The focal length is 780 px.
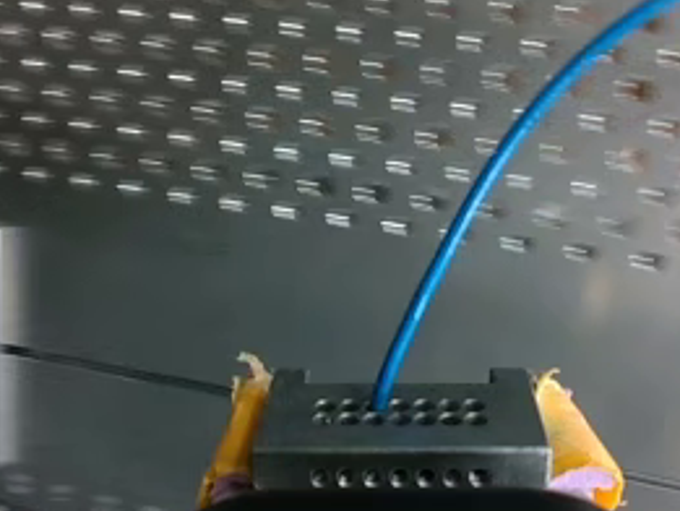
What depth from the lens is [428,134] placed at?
0.840 ft

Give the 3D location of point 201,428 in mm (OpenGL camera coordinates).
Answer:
(-52, -65, -294)

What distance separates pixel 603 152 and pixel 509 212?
3.4cm

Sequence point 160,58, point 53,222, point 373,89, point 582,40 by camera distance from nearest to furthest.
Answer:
point 582,40 → point 373,89 → point 160,58 → point 53,222

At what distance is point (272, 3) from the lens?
0.268 metres

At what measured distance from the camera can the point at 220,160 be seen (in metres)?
0.280

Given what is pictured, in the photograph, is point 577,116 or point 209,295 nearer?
point 577,116

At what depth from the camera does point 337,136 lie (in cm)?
26.6

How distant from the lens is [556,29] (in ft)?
0.790

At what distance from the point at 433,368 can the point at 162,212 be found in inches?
4.43

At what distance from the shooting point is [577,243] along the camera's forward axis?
245 mm

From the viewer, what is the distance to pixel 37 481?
320 millimetres

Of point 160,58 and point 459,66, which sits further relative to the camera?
point 160,58

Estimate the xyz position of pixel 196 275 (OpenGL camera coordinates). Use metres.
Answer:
(-0.052, -0.007, -0.288)

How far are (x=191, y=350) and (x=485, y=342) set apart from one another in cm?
10.9

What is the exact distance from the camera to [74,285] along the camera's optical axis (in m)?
0.305

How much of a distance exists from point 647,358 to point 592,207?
5.1 centimetres
